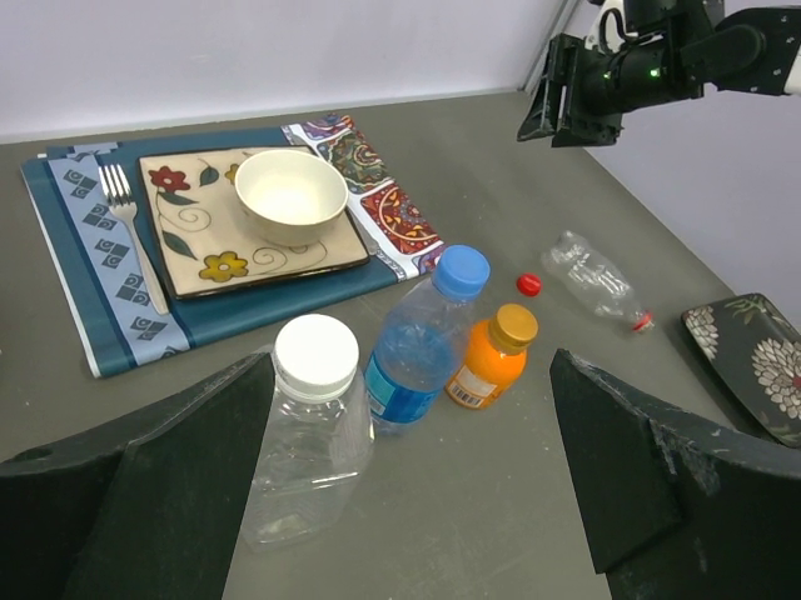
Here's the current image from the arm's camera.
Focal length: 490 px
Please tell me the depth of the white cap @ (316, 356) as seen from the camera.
22.5 cm
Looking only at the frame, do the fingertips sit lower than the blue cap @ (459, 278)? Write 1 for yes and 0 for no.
1
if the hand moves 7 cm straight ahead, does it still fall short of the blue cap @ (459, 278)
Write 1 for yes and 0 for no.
1
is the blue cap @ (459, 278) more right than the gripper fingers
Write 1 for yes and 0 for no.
1
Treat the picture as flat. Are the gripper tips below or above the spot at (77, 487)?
above
